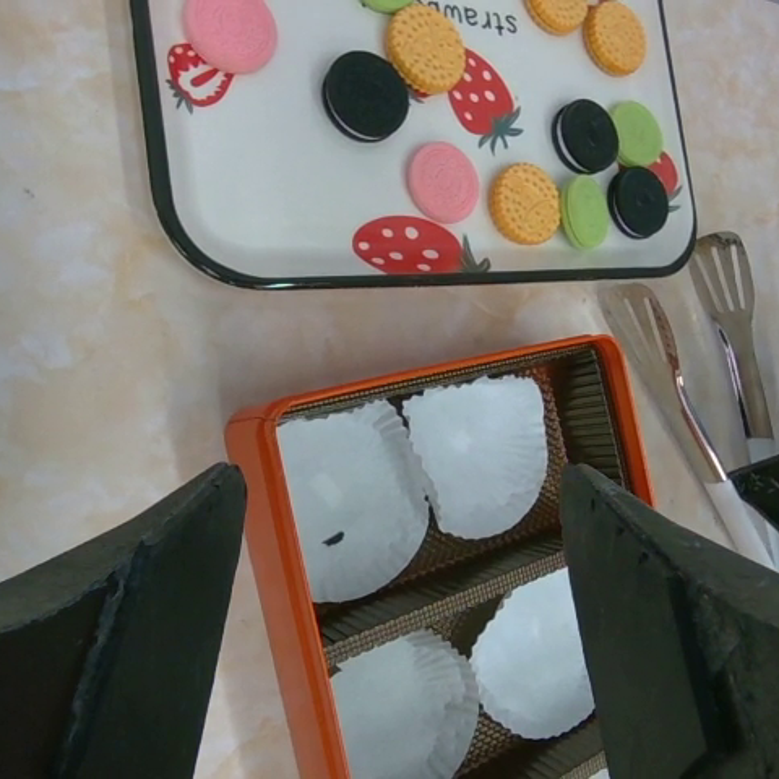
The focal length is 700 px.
- In a 180-degree rotated copy of this photo, is the gripper to the left of the orange cookie at (523, 195)?
- no
- Suppose a hand presses on the camera-view left side of the orange cookie at (523, 195) and shoves it sideways; will the orange cookie at (523, 195) go toward the gripper or away from the gripper?
- away from the gripper
